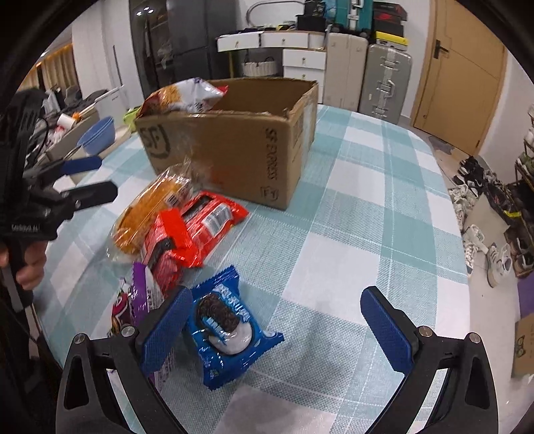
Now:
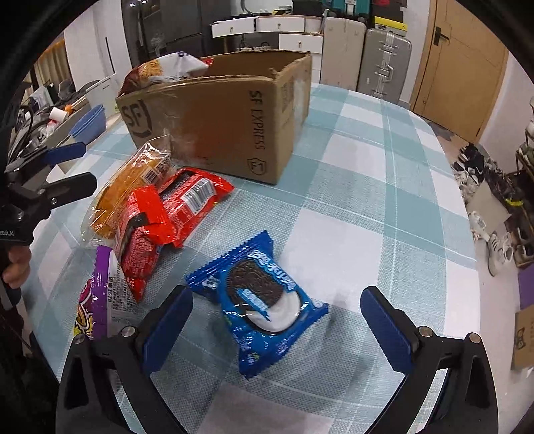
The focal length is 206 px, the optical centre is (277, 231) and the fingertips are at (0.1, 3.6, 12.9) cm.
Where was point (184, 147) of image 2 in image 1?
[201, 172]
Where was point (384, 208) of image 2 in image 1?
[382, 231]
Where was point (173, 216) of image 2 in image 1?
[195, 238]
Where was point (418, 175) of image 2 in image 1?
[415, 197]
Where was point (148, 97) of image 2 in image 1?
[167, 123]
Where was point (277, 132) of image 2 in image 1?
[289, 166]
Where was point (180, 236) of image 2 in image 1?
[201, 256]
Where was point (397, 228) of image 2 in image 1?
[393, 249]
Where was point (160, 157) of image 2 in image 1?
[181, 182]
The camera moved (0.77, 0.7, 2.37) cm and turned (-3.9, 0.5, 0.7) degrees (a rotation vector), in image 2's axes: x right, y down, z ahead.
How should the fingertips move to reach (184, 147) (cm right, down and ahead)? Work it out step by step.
Match in image 1: (201, 172)
Lens distortion: too large to triangulate
Depth by eye ≈ 18.1 cm
Right of the camera ≈ -9.4 cm
Down from the camera ≈ -8.6 cm
Offset = (right, down, depth) − fingertips = (-9.4, -8.6, 18.1) − (0.1, 3.6, 12.9) = (-9.5, -12.2, 5.2) cm
Between the fingers? no
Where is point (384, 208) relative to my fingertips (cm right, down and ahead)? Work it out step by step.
Match in image 1: (382, 231)
Lens distortion: too large to triangulate
Depth by eye ≈ 18.2 cm
Right of the camera ≈ 10.6 cm
Down from the camera ≈ -2.3 cm
Offset = (right, down, depth) − fingertips = (10.6, -2.3, 18.2) − (0.1, 3.6, 12.9) = (10.5, -5.9, 5.3) cm
Between the fingers? no
